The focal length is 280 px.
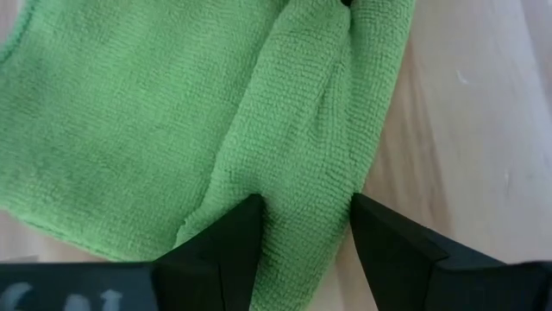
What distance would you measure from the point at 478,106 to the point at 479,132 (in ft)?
0.033

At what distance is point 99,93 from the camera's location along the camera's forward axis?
119 millimetres

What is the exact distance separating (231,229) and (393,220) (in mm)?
46

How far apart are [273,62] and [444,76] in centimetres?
6.7

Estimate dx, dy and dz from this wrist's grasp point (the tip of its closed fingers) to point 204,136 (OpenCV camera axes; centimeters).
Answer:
(-4.0, -2.8, 0.6)

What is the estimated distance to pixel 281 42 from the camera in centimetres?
10.9

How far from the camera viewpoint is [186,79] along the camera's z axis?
11.7cm

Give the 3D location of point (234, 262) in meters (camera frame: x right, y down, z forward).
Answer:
(-0.011, 0.025, 0.067)

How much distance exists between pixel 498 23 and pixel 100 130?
166 millimetres

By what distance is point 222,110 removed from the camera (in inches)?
4.54

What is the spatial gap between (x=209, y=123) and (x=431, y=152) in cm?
8.9

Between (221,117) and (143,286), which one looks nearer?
(143,286)

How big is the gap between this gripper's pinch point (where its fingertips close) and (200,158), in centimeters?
4.6

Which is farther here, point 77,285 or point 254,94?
point 254,94

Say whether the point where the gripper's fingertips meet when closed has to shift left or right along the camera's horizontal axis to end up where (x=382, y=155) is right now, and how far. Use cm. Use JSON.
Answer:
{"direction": "right", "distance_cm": 3.1}

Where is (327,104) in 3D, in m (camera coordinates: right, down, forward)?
(0.019, -0.021, 0.107)

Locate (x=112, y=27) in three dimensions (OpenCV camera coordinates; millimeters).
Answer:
(-72, -57, 121)

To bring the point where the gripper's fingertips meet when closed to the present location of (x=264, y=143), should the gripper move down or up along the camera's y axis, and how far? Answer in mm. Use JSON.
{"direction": "up", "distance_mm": 25}

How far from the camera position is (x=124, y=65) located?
11.9cm

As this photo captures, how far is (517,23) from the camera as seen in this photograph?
0.350 feet

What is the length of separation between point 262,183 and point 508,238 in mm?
93

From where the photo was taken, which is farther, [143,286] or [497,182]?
[497,182]

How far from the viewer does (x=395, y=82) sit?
0.359 feet

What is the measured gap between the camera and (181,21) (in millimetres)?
119

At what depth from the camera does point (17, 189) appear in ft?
0.358
